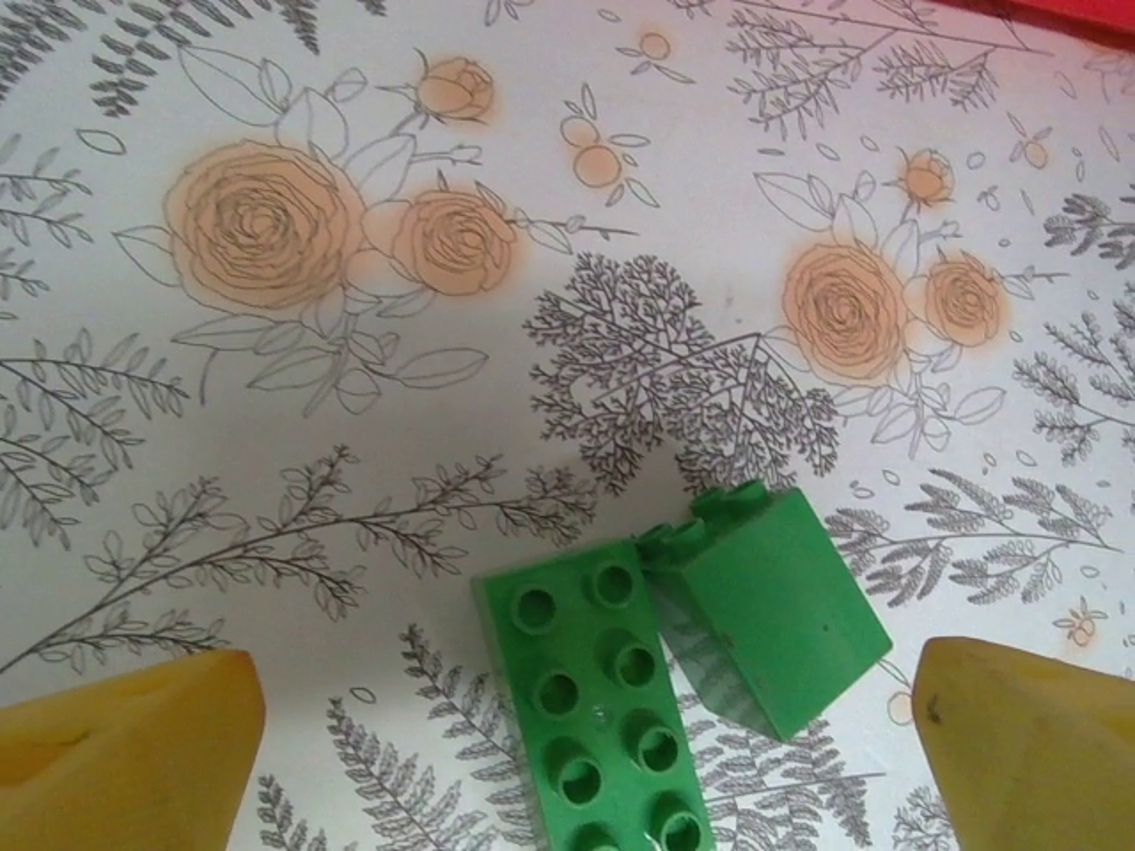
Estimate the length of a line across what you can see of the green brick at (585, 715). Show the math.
Real size ≈ 3.1 cm
Edges: (521, 733), (673, 692)
Size in pixels = √((673 - 521)² + (733 - 692)²) = 157 px
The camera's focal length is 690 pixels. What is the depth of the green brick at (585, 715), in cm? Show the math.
Depth = focal length × real size / size in pixels = 690 × 3.1 / 157 = 13.6 cm
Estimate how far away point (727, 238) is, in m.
0.182
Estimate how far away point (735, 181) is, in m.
0.186
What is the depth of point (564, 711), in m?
0.126
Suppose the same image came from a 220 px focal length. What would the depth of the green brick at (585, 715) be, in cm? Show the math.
Depth = focal length × real size / size in pixels = 220 × 3.1 / 157 = 4.3 cm
